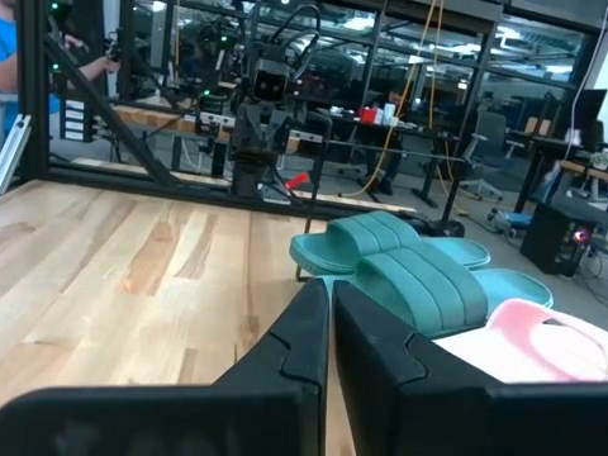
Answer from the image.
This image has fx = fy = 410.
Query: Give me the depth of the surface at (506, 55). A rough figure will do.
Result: Depth: 180 inches.
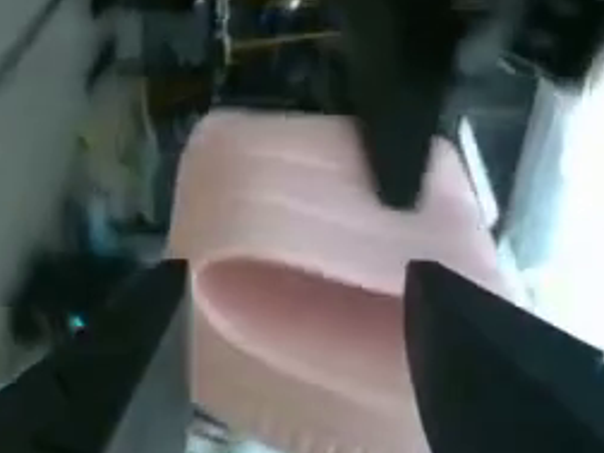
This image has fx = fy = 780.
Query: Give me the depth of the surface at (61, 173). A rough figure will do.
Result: Depth: 157 inches.
